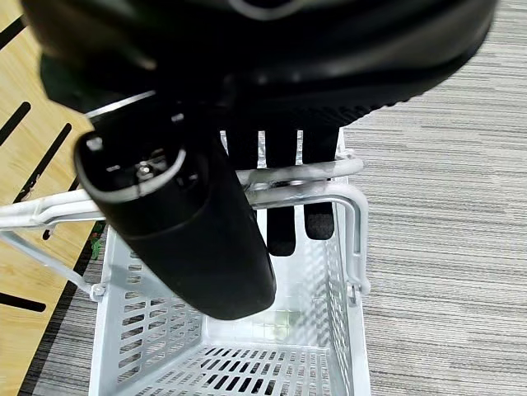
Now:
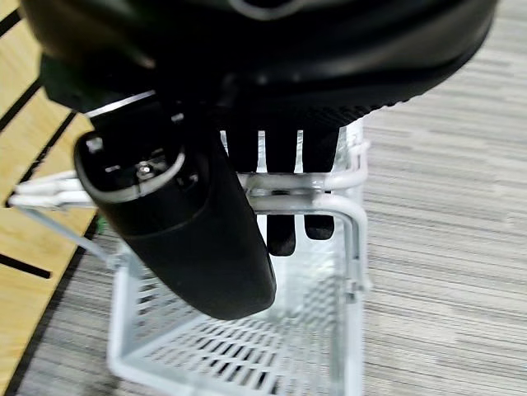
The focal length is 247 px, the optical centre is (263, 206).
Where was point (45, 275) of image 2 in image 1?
[39, 307]
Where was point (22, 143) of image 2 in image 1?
[5, 174]
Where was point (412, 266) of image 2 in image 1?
[417, 266]
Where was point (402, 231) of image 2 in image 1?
[403, 231]
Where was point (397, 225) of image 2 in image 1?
[397, 225]
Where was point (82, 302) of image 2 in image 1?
[80, 332]
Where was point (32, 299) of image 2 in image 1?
[26, 335]
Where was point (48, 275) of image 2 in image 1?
[41, 308]
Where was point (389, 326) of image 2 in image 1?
[398, 331]
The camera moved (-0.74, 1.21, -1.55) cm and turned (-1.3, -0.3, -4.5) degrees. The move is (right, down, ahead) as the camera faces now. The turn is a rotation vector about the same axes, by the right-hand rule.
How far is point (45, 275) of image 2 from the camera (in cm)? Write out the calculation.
Same point in image 1: (39, 307)
Lens distortion: small
With the camera's turn undone = (39, 307) rotated by (1.3, 0.3, 4.5) degrees = (36, 283)
Shift in x = 36 - 45 = -9 px, too small to triangulate
Estimated depth ~ 51.9 cm
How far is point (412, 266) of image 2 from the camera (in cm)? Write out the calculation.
Same point in image 1: (417, 266)
Lens distortion: small
With the camera's turn undone = (417, 266) rotated by (1.3, 0.3, 4.5) degrees = (413, 272)
Shift in y = 272 - 266 = 6 px, too small to triangulate
Estimated depth ~ 65.1 cm
